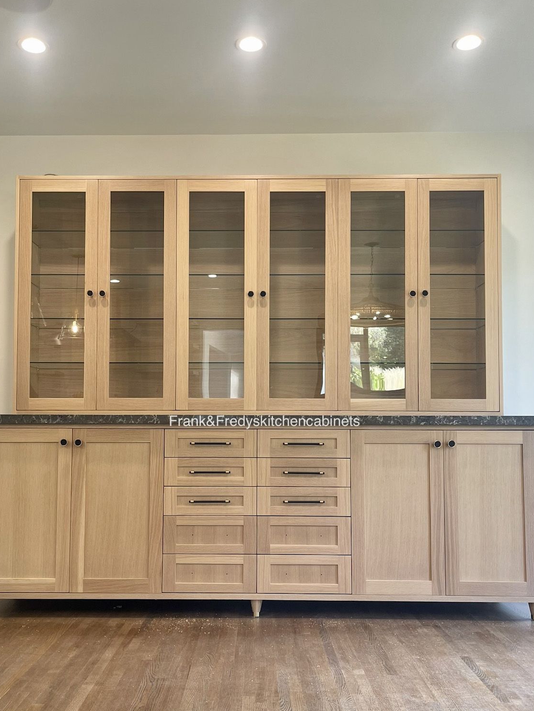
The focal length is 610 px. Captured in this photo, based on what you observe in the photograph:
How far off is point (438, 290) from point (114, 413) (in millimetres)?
1709

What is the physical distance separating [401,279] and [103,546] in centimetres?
194

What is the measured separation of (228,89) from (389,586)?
2.50 m

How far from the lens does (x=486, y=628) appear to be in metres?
2.68

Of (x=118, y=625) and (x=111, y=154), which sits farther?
(x=111, y=154)

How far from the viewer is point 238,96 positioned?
314 centimetres

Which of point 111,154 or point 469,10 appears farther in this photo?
point 111,154

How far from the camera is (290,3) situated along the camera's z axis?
2423 mm

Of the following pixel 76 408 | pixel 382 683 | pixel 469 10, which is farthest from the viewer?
pixel 76 408

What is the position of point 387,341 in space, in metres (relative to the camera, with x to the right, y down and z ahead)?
(0.59, -0.06, 3.05)

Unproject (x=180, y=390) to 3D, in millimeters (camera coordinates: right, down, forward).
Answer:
(-427, 173, 2968)

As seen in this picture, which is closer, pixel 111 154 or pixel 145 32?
pixel 145 32

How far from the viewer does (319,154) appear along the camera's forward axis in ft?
11.7

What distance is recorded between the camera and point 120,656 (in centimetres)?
227

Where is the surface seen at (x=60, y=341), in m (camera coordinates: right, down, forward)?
(-1.04, -0.07, 3.03)

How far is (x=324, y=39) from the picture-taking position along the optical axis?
2.66 m

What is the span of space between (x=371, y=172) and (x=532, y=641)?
2.51m

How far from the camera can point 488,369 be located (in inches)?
118

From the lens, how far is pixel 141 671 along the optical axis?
6.91ft

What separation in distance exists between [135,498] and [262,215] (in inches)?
59.5

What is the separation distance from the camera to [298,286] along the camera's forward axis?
121 inches

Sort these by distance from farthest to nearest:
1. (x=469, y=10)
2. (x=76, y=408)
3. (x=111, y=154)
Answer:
1. (x=111, y=154)
2. (x=76, y=408)
3. (x=469, y=10)

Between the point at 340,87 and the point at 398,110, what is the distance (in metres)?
0.43
